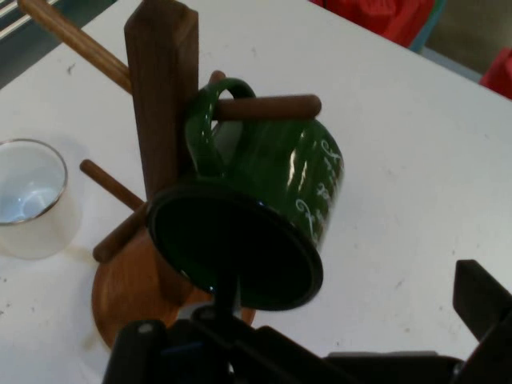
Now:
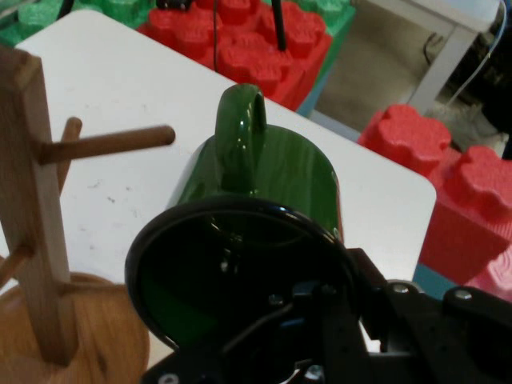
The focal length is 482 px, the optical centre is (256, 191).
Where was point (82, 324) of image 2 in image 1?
hidden
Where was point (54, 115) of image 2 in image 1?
hidden
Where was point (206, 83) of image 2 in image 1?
[316, 21]
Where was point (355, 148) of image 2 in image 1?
[478, 93]
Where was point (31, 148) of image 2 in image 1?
[180, 103]
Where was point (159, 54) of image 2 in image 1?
out of view
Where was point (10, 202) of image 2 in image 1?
[155, 153]
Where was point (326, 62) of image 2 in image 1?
out of view
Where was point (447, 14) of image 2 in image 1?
out of view
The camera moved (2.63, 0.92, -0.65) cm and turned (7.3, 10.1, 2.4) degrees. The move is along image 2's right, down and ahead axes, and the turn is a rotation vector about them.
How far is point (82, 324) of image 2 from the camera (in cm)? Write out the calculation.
Same point in image 1: hidden, so can't triangulate
Estimated depth ≈ 43.7 cm
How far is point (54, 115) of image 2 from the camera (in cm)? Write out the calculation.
Same point in image 1: hidden, so can't triangulate
Estimated depth ≈ 60.5 cm
